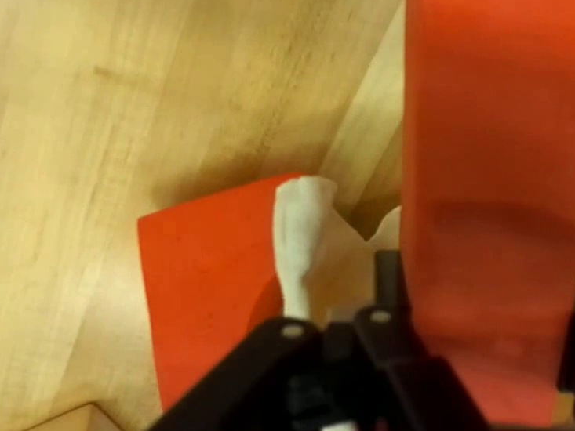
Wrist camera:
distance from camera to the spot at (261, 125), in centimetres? Approx. 26.3 centimetres.
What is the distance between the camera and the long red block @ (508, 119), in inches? Approx. 4.3 inches.
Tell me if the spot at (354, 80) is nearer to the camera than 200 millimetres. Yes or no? No.
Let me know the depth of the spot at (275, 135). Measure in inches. Approx. 10.5 inches.
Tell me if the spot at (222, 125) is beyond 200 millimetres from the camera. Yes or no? Yes.
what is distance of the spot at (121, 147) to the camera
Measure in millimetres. Approx. 260 millimetres.
